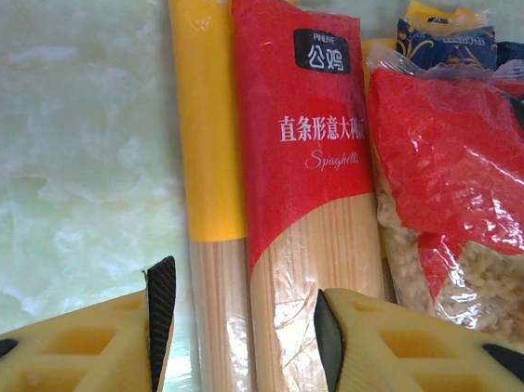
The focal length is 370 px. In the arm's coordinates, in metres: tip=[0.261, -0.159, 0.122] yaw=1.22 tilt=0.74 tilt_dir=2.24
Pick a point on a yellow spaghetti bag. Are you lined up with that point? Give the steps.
Yellow spaghetti bag: at (209, 132)
Going straight down, the gripper lands at: (158, 243)
Offset right in the image ≈ 0.018 m
Offset up in the image ≈ 0.057 m
Image right, in the arm's axes = (cos(yaw), sin(yaw)) = (cos(1.22), sin(1.22)) = (0.344, 0.939)
Image up, in the arm's axes = (-sin(yaw), cos(yaw)) = (-0.939, 0.344)
Move = offset right × image right + offset up × image up = 0.018 × (0.344, 0.939) + 0.057 × (-0.939, 0.344) = (-0.047, 0.037) m
Target = tip + move = (0.261, -0.159) + (-0.047, 0.037) = (0.214, -0.122) m
Distance to move = √((-0.047)² + 0.037²) = 0.060 m
Lined up (within 0.02 m)? 0.060 ≥ 0.02, so no
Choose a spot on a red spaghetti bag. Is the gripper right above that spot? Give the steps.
Red spaghetti bag: at (308, 151)
Going straight down, the gripper lands at: (158, 243)
Offset right in the image ≈ 0.058 m
Offset up in the image ≈ 0.047 m
Image right, in the arm's axes = (cos(yaw), sin(yaw)) = (cos(1.22), sin(1.22)) = (0.344, 0.939)
Image up, in the arm's axes = (-sin(yaw), cos(yaw)) = (-0.939, 0.344)
Move = offset right × image right + offset up × image up = 0.058 × (0.344, 0.939) + 0.047 × (-0.939, 0.344) = (-0.024, 0.071) m
Target = tip + move = (0.261, -0.159) + (-0.024, 0.071) = (0.237, -0.088) m
Distance to move = √((-0.024)² + 0.071²) = 0.075 m
Lined up (within 0.02 m)? 0.075 ≥ 0.02, so no
